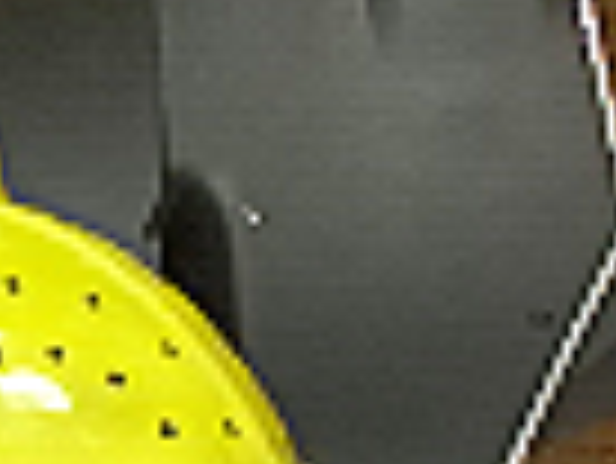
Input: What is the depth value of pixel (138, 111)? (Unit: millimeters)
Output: 508
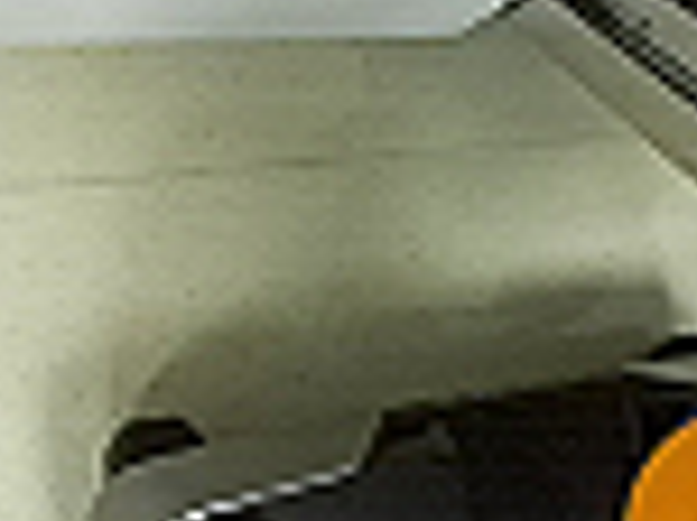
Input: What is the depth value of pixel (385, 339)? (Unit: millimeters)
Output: 881
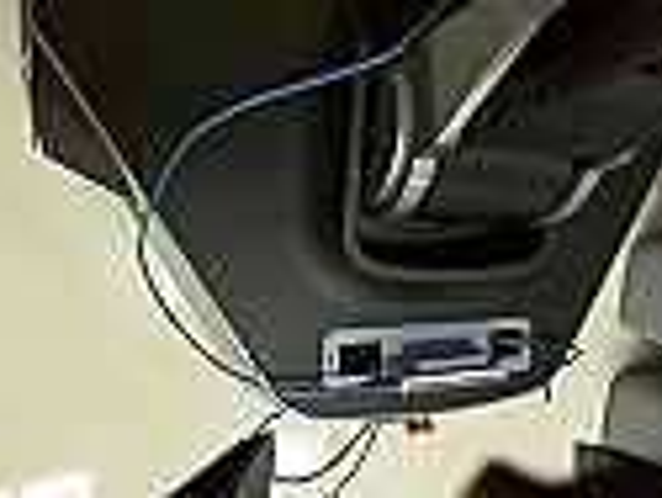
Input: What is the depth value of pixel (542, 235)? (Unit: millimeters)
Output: 457
